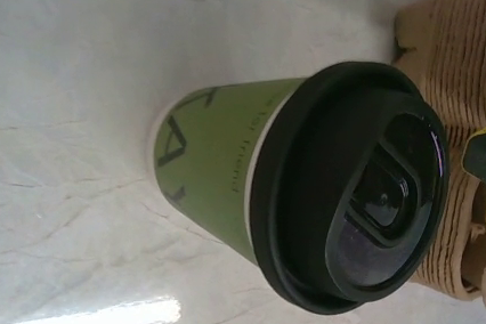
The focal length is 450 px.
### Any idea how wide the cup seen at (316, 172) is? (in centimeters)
Close to 10.7 centimeters.

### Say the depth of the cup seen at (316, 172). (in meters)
0.129 meters, roughly.

